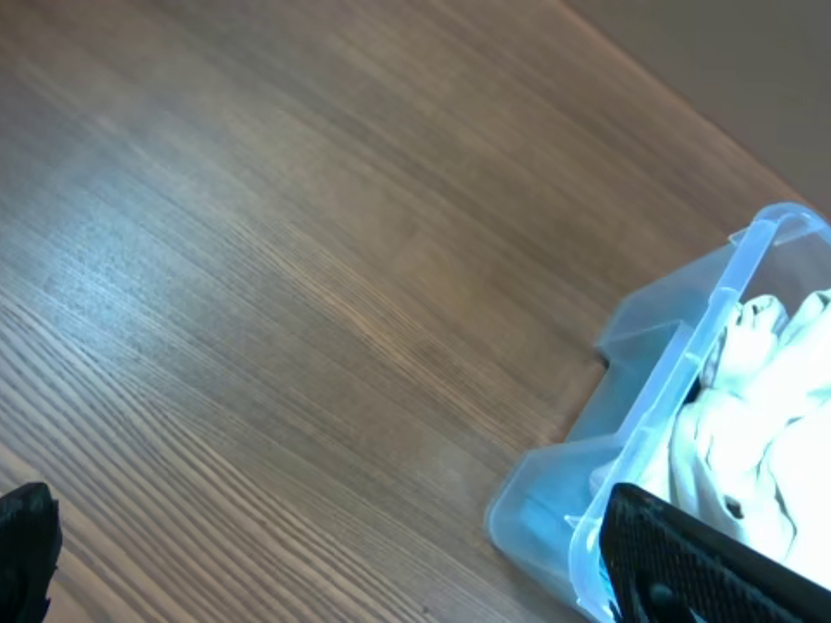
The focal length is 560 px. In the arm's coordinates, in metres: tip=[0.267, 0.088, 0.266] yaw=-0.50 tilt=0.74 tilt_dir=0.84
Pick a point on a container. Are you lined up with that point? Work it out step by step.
Container: at (786, 258)
Spot straight below the gripper: (240, 472)
Gap right in the image ≈ 0.328 m
Gap up in the image ≈ 0.135 m
Image right, in the arm's axes = (cos(yaw), sin(yaw)) = (cos(-0.50), sin(-0.50)) = (0.878, -0.479)
Image up, in the arm's axes = (-sin(yaw), cos(yaw)) = (0.479, 0.878)
Move = gap right · image right + gap up · image up = 0.328 · (0.878, -0.479) + 0.135 · (0.479, 0.878) = (0.353, -0.039) m
New position = tip + move = (0.267, 0.088) + (0.353, -0.039) = (0.620, 0.049) m
Length of the move = √(0.353² + (-0.039)²) = 0.355 m
Lined up (within 0.02 m)? 0.355 ≥ 0.02, so no
